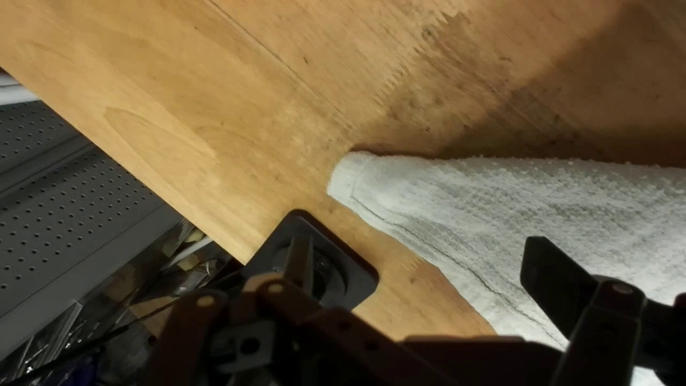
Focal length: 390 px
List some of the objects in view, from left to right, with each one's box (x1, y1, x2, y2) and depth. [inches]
- gray perforated metal panel: [0, 102, 182, 357], 33.5 in
- black square plastic base: [242, 210, 379, 310], 10.2 in
- white towel: [328, 152, 686, 348], 8.1 in

